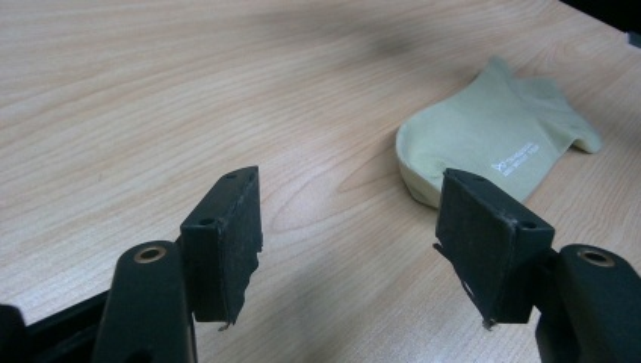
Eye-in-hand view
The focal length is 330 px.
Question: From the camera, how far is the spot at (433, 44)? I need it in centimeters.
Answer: 28.1

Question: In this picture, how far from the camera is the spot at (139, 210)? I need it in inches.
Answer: 5.2

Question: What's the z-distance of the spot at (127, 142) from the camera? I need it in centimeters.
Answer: 15.4

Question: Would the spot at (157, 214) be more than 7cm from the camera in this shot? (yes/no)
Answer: Yes

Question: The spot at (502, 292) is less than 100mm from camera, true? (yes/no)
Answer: Yes

